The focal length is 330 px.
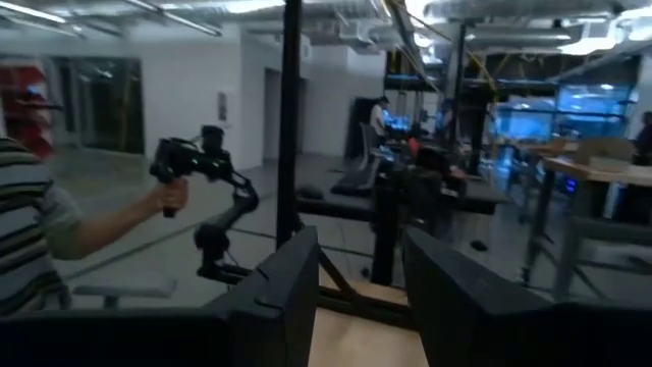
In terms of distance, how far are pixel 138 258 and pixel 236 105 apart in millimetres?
2873

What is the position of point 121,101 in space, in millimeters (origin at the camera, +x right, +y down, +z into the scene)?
(-3110, -1230, 4948)

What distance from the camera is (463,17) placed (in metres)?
3.971

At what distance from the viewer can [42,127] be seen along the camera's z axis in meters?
3.974

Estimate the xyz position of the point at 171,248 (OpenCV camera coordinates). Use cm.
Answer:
(-130.6, 53.5, 274.7)

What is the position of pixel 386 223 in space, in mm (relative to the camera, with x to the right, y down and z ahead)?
(196, 137, 1137)

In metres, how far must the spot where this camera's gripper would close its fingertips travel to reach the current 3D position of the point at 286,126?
0.691

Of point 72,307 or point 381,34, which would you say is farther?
point 381,34

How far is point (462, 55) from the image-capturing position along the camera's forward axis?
101.9cm

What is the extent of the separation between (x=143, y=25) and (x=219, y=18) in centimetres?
121.7

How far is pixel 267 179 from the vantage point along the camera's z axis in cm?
485.6

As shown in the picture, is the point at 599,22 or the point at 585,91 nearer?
the point at 599,22

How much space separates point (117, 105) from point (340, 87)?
3385 millimetres

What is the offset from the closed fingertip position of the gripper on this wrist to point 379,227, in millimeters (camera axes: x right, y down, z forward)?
(162, 133, 1036)

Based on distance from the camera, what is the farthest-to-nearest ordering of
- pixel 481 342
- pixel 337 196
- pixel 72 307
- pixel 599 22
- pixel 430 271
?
pixel 599 22 > pixel 337 196 > pixel 72 307 > pixel 430 271 > pixel 481 342

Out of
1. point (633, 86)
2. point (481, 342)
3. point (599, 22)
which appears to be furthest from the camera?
point (633, 86)

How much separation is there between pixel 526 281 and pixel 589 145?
1139mm

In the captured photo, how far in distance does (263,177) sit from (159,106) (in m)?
1.890

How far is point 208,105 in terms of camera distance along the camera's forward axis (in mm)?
4875

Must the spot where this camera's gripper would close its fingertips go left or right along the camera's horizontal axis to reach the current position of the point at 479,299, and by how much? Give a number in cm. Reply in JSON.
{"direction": "right", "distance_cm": 1.7}

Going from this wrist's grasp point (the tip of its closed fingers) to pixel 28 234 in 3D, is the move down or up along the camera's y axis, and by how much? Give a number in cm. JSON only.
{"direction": "down", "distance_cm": 9.0}

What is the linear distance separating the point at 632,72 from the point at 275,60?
200.27 inches

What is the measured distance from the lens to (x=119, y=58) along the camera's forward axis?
480.6cm

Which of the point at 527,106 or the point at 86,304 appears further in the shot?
the point at 527,106

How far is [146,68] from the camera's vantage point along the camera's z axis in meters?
4.829

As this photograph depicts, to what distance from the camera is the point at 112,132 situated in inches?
199.04

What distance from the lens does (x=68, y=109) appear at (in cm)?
500.6
